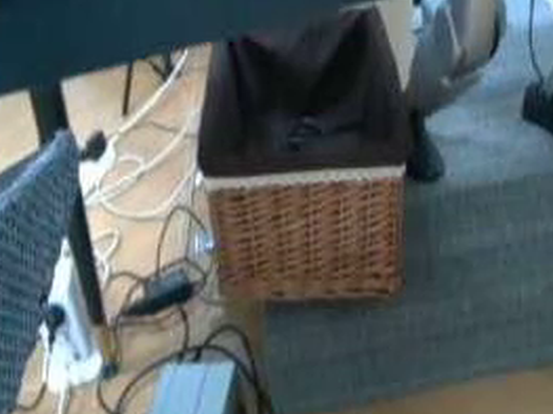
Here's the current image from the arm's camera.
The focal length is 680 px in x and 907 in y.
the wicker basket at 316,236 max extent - 283 millimetres.
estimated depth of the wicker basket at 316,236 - 1044 millimetres.
